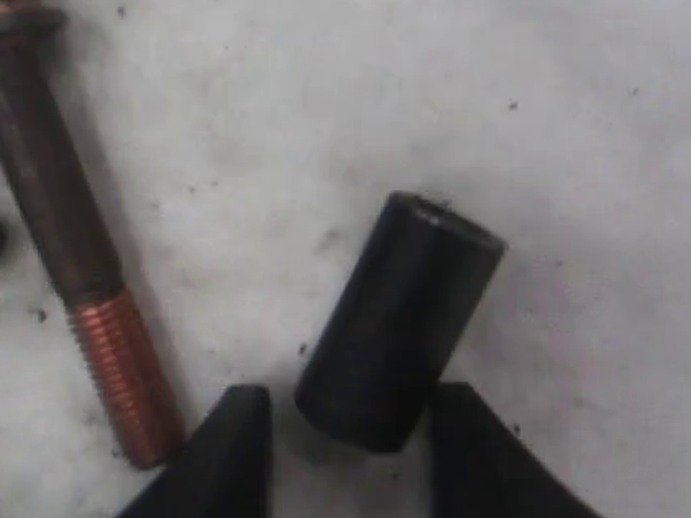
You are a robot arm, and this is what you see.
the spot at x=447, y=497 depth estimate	4.1 inches
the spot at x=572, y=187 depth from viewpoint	4.7 inches
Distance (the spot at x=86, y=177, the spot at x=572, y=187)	2.8 inches
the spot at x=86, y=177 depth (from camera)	4.5 inches
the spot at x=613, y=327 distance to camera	4.9 inches
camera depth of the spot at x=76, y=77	4.6 inches
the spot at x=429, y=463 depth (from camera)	4.7 inches
